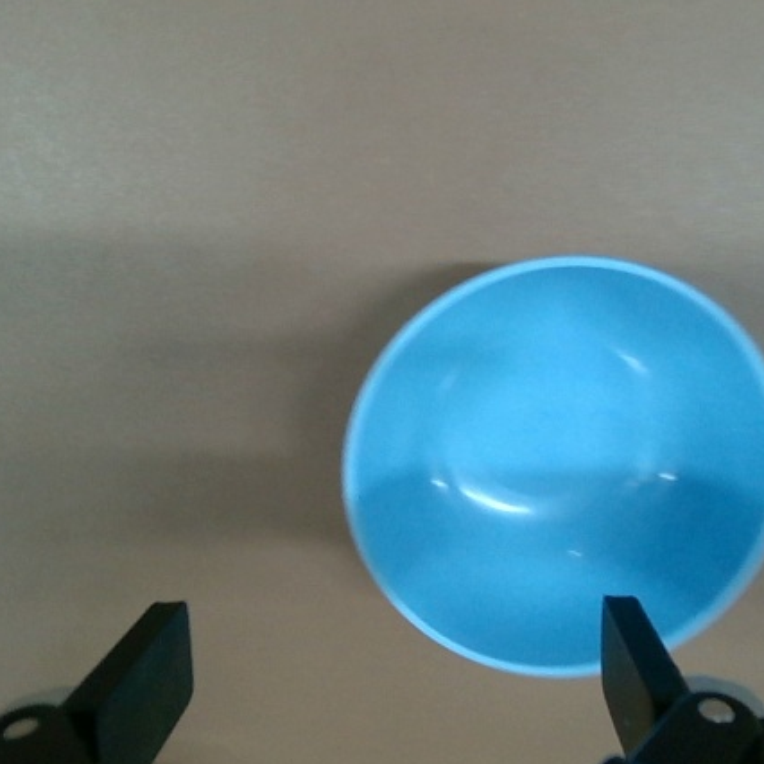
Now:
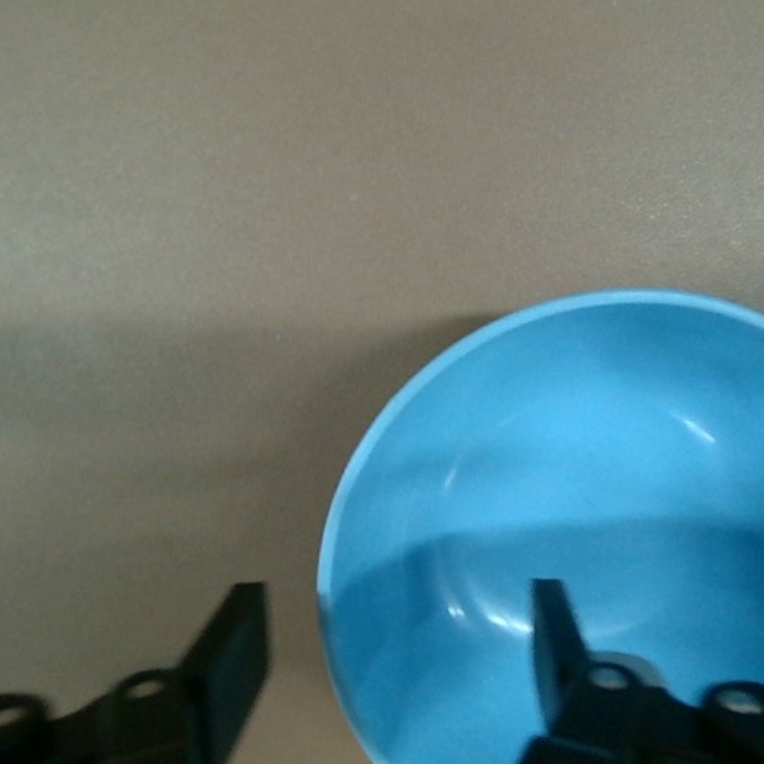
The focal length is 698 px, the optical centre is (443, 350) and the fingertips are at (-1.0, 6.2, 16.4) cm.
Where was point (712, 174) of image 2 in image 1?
[670, 167]
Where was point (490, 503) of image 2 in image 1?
[477, 409]
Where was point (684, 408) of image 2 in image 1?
[627, 350]
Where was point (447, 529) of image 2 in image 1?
[439, 427]
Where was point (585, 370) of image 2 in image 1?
[554, 315]
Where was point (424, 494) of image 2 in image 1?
[423, 398]
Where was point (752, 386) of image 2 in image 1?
[678, 340]
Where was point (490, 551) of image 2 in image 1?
[470, 447]
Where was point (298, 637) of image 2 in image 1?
[317, 501]
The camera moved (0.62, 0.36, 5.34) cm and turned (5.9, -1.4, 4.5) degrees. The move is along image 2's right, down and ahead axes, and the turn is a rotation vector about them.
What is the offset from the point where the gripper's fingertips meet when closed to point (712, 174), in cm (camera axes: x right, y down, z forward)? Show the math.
Same point in image 1: (670, 167)
Lens distortion: small
Corrected for the turn = (670, 167) rotated by (-5.9, 1.4, -4.5) degrees = (672, 223)
Disparity in y = 223 - 174 = 49 px
Pixels from centre = 223 - 350 = -127 px
Depth = (focal length * move down - pixels from centre * move ahead) / disparity = (698 * 0.36 - (-127) * 5.34) / 49 = (251.28 - (-678.18)) / 49 = 929.46 / 49 = 19.0 cm
Right of the camera = (x - centre x) * depth / focal length = (712 - 443) * 19.0 / 698 = 7.3 cm
Down from the camera = (y - centre y) * depth / focal length = (174 - 350) * 19.0 / 698 = -4.8 cm
From the fingertips = (right, down, depth) - fingertips = (7.3, -4.8, 19.0) - (-1.0, 6.2, 16.4) = (8.3, -11.0, 2.6) cm
Between the fingers? no
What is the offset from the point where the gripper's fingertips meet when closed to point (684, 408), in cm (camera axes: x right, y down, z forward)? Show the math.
Same point in image 1: (627, 350)
Lens distortion: small
Corrected for the turn = (627, 350) rotated by (-5.9, 1.4, -4.5) degrees = (648, 407)
Disparity in x = 648 - 684 = -36 px
Pixels from centre = 648 - 443 = 205 px
Depth = (focal length * move right - pixels from centre * move ahead) / disparity = (698 * 0.62 - 205 * 5.34) / (-36) = (432.76 - 1094.7) / (-36) = -661.94 / (-36) = 18.4 cm
Right of the camera = (x - centre x) * depth / focal length = (684 - 443) * 18.4 / 698 = 6.4 cm
Down from the camera = (y - centre y) * depth / focal length = (408 - 350) * 18.4 / 698 = 1.5 cm
From the fingertips = (right, down, depth) - fingertips = (6.4, 1.5, 18.4) - (-1.0, 6.2, 16.4) = (7.4, -4.7, 2.0) cm
Between the fingers? no
